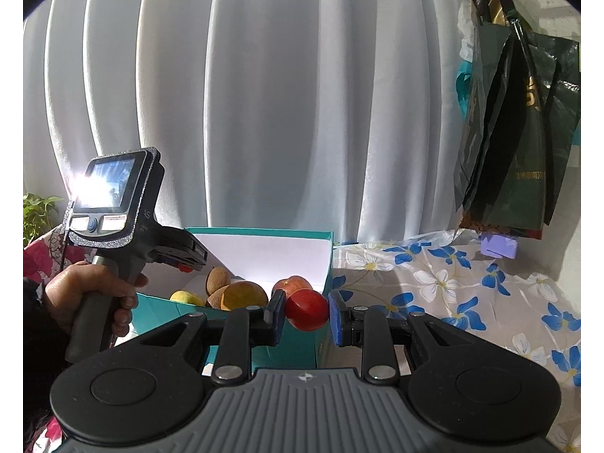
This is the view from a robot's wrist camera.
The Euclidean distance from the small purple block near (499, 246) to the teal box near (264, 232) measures seventeen inches.
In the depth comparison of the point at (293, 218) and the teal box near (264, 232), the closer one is the teal box near (264, 232).
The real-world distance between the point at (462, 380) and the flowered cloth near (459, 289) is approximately eighteen inches.
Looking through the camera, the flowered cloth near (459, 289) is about sixteen inches away.
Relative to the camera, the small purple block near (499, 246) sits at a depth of fifteen inches.
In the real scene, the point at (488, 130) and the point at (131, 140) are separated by twenty-eight inches, point to point.
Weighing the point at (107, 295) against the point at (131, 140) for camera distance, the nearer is the point at (107, 295).
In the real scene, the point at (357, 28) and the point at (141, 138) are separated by twenty inches, point to point.
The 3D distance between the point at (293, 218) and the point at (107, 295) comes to eighteen inches.
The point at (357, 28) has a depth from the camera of sixteen inches.
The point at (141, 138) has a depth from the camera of seventeen inches.
